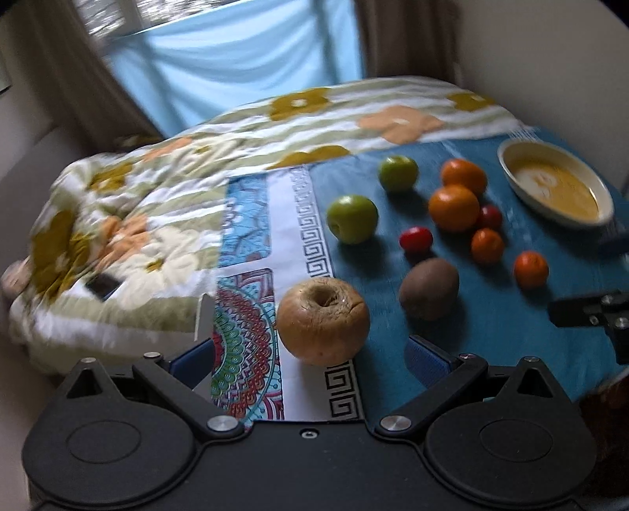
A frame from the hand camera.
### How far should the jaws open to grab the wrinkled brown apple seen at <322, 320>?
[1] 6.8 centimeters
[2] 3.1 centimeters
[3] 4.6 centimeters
[1]

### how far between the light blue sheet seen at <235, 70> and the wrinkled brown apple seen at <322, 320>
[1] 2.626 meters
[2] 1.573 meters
[2]

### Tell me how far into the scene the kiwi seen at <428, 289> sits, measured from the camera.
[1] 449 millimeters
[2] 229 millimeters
[2]

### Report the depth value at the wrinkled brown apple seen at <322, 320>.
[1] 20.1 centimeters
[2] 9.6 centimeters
[1]

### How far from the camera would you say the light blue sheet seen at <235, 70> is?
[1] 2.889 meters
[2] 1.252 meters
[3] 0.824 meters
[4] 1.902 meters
[2]

